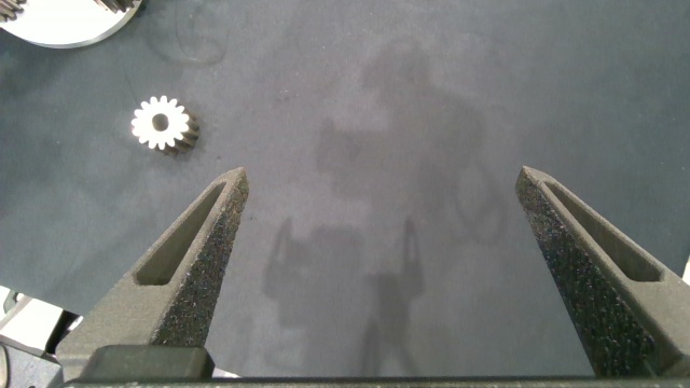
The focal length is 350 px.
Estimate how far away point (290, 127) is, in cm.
30.1
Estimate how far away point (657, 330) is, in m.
0.065
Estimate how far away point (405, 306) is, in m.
0.296
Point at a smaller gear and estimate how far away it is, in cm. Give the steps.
Position in the image: (164, 123)
Edge pixels: (158, 149), (174, 99)
Size in pixels = sqrt((174 - 158)^2 + (149 - 99)^2) = 52 px
True size ≈ 4.1 cm
Distance from the camera = focal length * true size / size in pixels = 350 * 4.1 / 52 = 27.6 cm
